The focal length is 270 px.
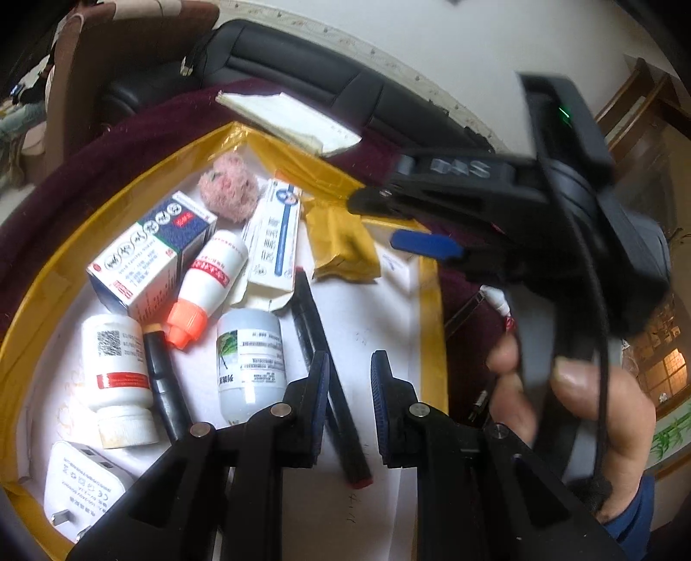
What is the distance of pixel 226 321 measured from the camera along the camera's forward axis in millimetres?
115

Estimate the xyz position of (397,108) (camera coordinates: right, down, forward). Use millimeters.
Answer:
(249, -903, 1054)

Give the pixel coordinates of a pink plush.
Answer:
(229, 190)

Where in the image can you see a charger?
[82, 479]

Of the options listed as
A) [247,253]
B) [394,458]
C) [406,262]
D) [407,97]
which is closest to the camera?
[394,458]

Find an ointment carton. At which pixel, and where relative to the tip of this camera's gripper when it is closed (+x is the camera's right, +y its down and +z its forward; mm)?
[277, 242], offset (-46, -68, 38)

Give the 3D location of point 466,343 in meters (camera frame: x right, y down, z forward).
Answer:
(0.124, 0.053, 0.251)

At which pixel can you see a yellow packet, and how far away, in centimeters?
(341, 242), 18.9 centimeters

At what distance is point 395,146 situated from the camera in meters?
0.50

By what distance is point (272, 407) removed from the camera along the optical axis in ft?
0.25

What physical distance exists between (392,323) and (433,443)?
5.87 inches

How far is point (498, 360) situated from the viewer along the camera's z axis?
0.305 ft

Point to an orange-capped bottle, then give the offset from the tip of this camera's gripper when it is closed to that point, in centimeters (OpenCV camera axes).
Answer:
[207, 285], offset (-7.1, -3.8, -0.8)

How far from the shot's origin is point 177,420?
8.8cm

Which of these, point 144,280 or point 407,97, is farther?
point 407,97

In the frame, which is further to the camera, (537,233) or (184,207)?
(184,207)

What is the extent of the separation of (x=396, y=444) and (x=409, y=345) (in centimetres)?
14.3

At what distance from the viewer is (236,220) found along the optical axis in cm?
16.9

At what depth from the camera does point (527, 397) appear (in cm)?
8.1

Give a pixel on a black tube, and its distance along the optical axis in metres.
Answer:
(166, 384), 0.094 metres

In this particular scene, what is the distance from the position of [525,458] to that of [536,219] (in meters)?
0.07

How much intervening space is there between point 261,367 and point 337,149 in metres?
0.33

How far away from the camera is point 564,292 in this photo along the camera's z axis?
71mm
